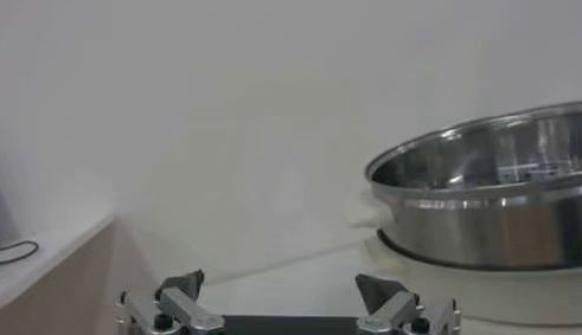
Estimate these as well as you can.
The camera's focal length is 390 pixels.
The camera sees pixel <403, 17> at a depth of 710 mm.
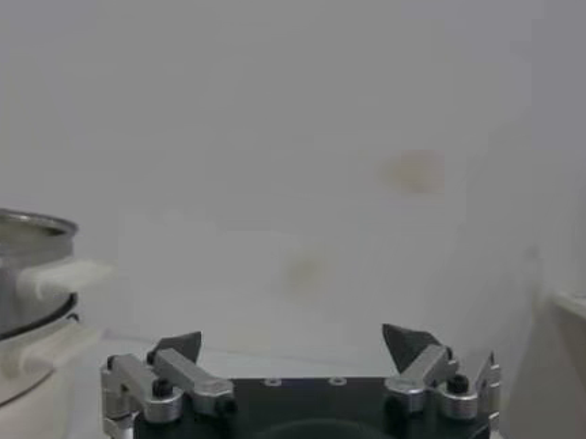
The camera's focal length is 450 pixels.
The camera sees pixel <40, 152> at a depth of 715 mm.
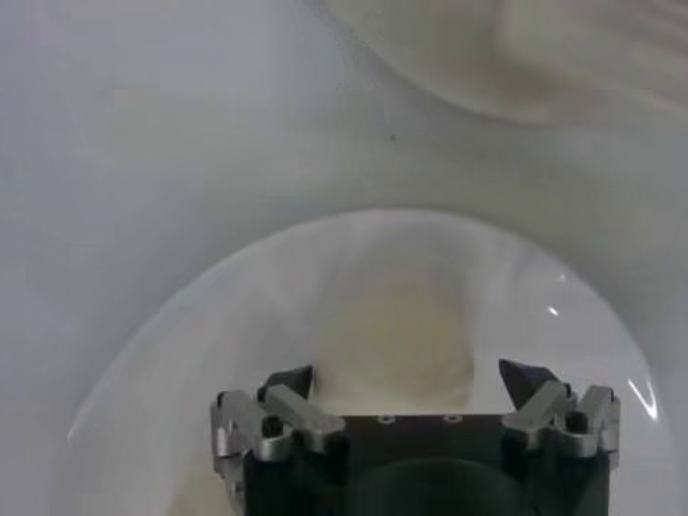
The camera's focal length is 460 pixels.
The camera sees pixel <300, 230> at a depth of 213 mm.
